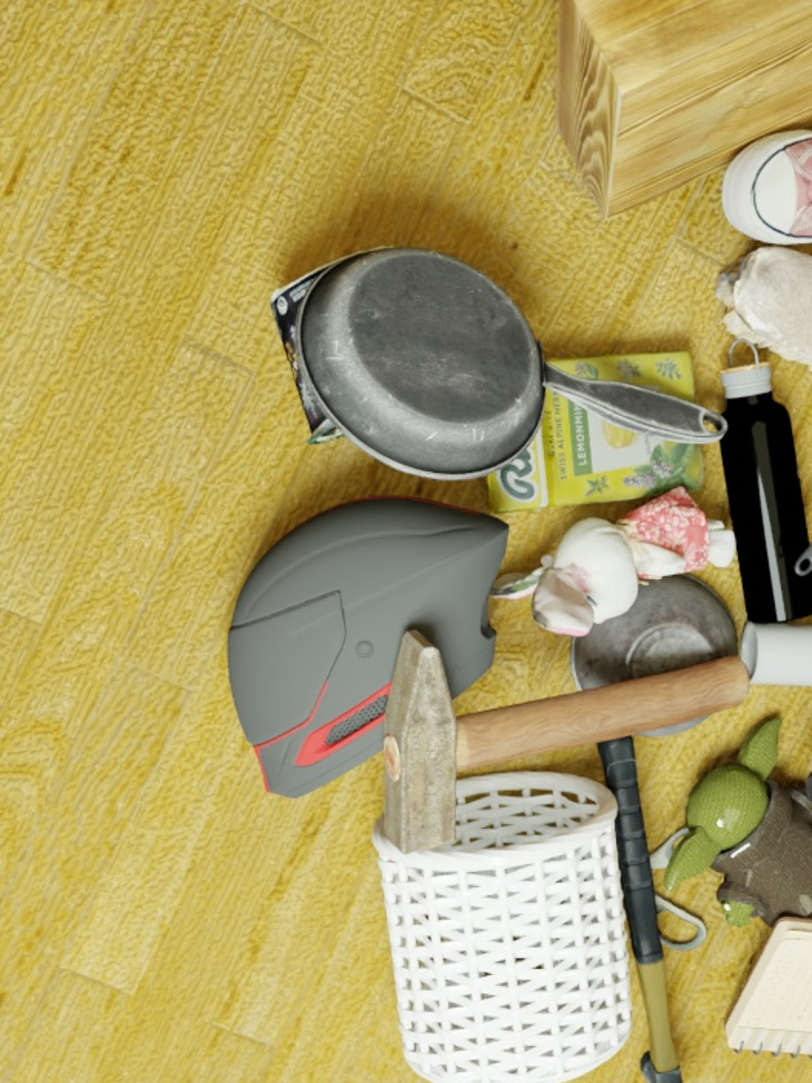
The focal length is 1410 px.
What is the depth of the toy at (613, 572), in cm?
111.7
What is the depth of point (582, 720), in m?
1.04
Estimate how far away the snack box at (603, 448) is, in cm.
114.1
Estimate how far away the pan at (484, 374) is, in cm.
103.6
